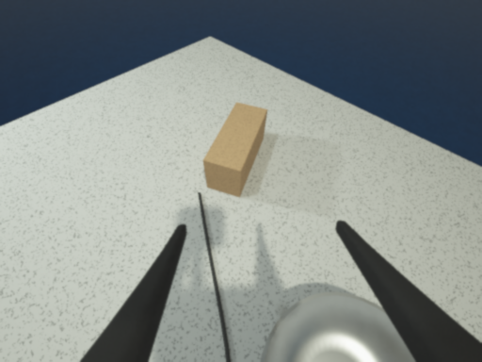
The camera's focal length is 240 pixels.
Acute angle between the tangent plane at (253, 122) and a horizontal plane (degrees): 0 deg
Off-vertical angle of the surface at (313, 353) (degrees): 89 deg
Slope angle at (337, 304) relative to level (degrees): 61 deg
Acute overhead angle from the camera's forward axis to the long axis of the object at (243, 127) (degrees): 16 deg
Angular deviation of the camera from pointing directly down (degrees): 36 deg
